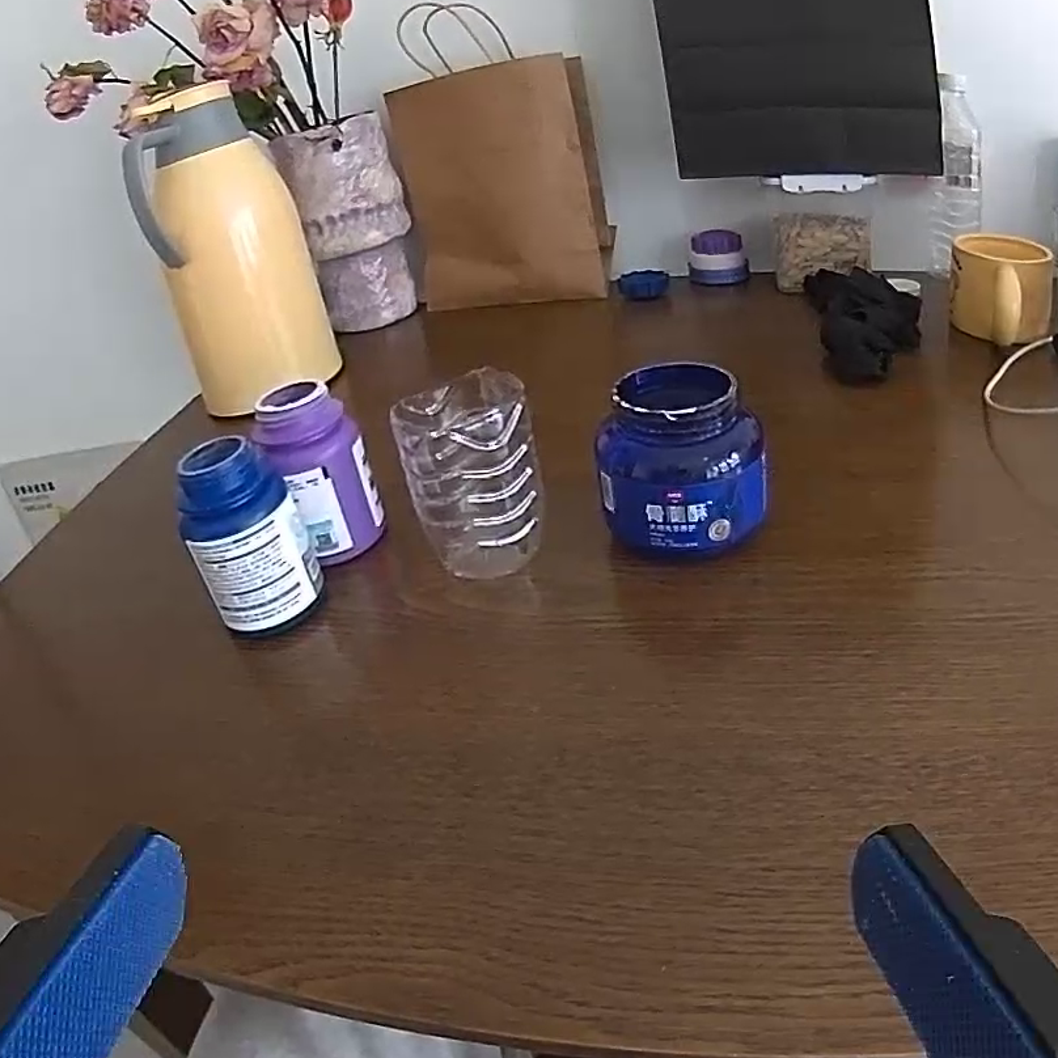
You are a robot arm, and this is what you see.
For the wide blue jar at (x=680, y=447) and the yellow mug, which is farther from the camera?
The yellow mug.
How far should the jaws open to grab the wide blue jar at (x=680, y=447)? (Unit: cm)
Roughly 8.3 centimetres.
